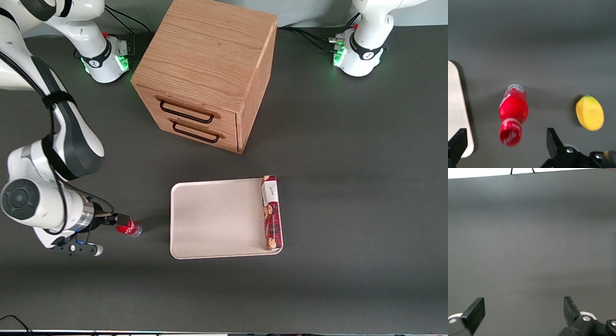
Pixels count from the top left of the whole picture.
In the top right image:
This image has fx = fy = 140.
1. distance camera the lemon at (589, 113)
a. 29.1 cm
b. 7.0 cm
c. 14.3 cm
a. 29.1 cm
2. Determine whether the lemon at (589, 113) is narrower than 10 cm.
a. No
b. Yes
b. Yes
